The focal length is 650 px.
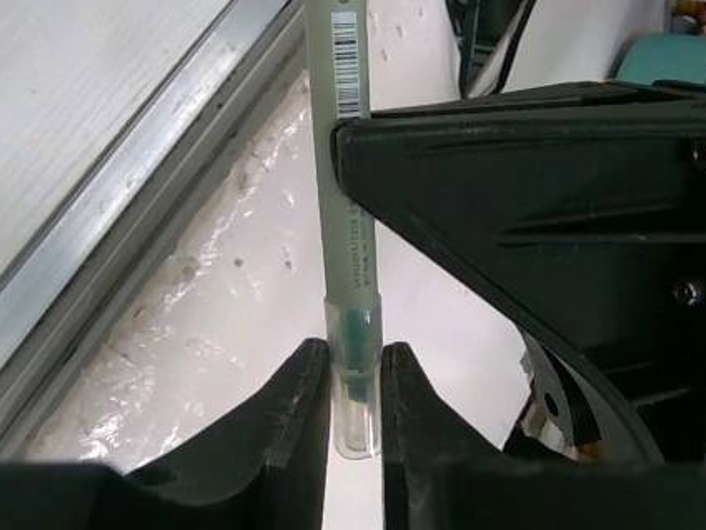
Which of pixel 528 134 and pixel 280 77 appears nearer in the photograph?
pixel 528 134

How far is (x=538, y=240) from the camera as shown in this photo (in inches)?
5.04

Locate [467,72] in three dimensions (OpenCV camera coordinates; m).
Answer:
(0.072, -0.122, 0.411)

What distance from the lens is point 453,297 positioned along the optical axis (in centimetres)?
52.2

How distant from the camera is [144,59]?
0.23 meters

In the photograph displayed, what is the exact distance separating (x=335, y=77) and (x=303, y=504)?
0.07 metres

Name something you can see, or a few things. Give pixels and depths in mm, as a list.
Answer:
- grey-green pen [332, 67]: 120 mm

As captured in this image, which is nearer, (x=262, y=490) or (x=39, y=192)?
(x=262, y=490)

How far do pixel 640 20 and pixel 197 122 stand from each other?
2.021ft

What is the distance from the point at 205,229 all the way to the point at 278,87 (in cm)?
7.5

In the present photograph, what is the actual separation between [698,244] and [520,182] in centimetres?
4.3

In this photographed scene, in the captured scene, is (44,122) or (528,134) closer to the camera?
(528,134)

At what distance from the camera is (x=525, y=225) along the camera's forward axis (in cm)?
12.7

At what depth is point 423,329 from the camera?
19.41 inches

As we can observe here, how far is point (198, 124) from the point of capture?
11.10 inches

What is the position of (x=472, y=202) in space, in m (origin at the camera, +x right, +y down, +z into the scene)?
(0.023, -0.012, 0.125)

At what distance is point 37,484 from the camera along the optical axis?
34 millimetres

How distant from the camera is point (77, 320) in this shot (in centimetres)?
26.0
